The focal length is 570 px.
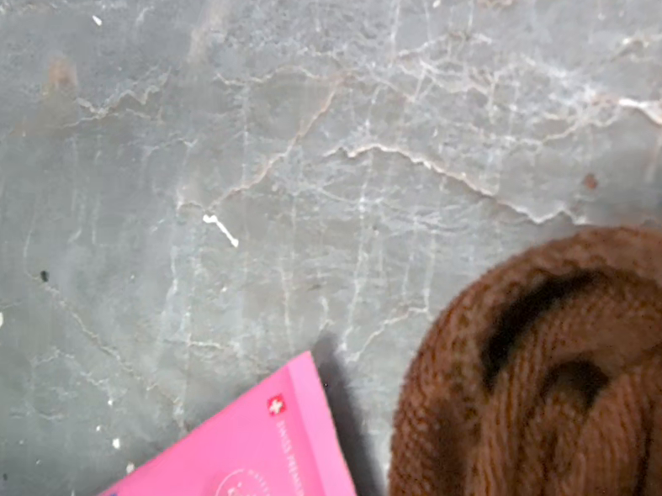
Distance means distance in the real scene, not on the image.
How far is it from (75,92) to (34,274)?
0.058 m

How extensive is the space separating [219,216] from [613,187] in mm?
106

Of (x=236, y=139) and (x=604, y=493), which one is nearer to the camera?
(x=604, y=493)

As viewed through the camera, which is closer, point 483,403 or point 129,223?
point 483,403

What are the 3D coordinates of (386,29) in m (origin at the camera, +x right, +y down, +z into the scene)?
(0.014, -0.047, 0.131)

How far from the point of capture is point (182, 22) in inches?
7.13

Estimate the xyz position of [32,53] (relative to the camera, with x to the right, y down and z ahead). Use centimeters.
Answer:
(-10.0, -6.5, 23.7)

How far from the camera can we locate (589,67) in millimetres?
97

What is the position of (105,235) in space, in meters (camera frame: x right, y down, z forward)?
(-0.064, -0.004, 0.199)

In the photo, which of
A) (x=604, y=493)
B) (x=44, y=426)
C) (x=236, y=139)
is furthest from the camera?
(x=44, y=426)

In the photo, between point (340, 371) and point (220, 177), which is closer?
point (340, 371)

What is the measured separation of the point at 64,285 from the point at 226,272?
75mm

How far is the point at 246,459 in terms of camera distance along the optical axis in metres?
0.137

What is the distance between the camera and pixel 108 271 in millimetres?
197

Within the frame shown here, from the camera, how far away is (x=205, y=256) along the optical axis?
0.167 meters

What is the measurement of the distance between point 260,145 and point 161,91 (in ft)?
0.150

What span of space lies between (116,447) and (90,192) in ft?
0.241

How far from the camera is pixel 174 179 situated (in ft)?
0.585

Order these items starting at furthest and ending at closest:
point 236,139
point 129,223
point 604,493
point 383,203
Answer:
point 129,223
point 236,139
point 383,203
point 604,493

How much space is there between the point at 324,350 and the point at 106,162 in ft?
0.337

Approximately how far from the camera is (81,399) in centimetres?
20.1

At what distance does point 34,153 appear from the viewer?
9.09 inches

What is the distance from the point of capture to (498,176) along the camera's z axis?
109 millimetres
